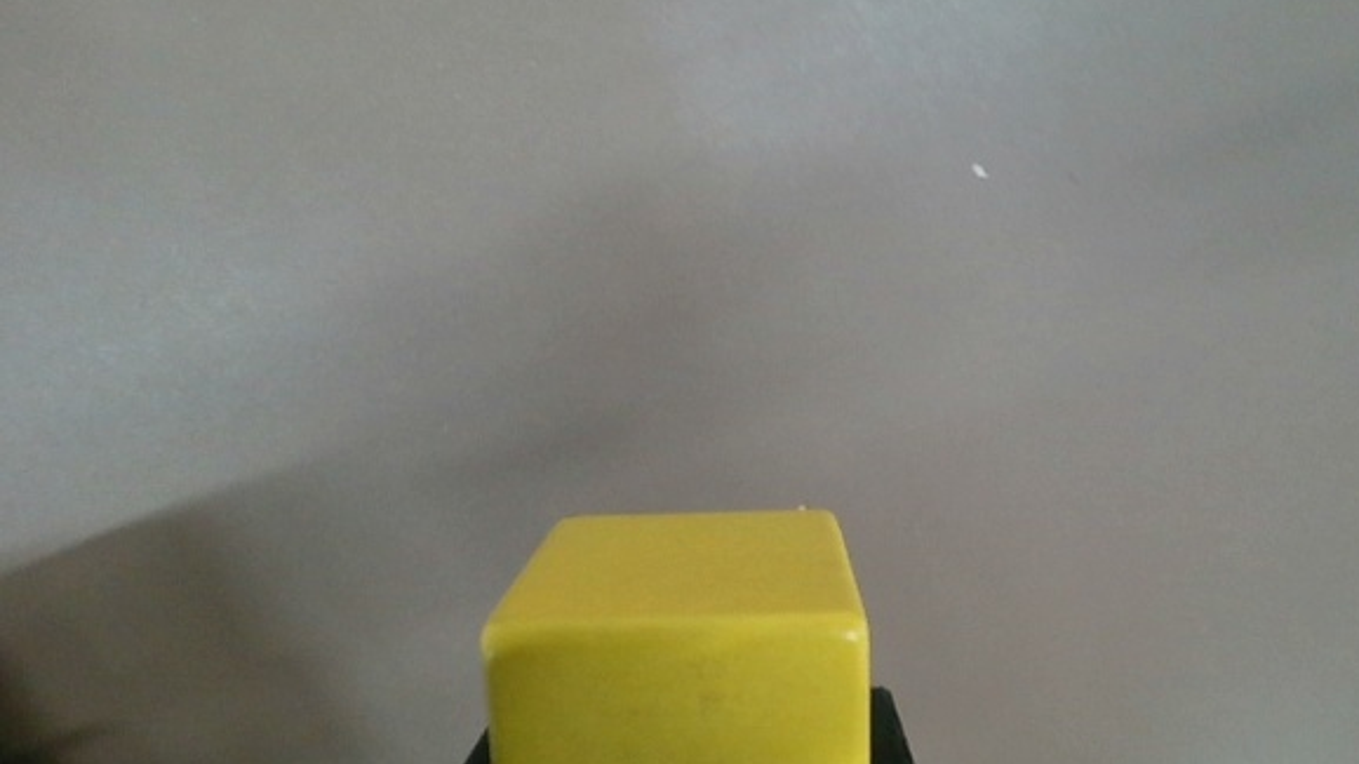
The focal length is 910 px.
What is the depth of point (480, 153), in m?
0.384
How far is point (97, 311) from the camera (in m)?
0.408
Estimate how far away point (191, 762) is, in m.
0.480
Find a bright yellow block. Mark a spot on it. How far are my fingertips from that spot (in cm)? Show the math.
Where the fingertips would meet: pixel (698, 732), depth ≈ 16.4 cm
Bright yellow block: pixel (675, 657), depth ≈ 11.5 cm
Ahead = object depth − fingertip depth = 11.5 − 16.4 = -4.9 cm
Right of the fingertips ≈ 0.0 cm
Down from the fingertips ≈ -2.7 cm
Straight-line distance = √(ahead² + right² + down²) = √((-4.9)² + 0.0² + (-2.7)²) = 5.6 cm
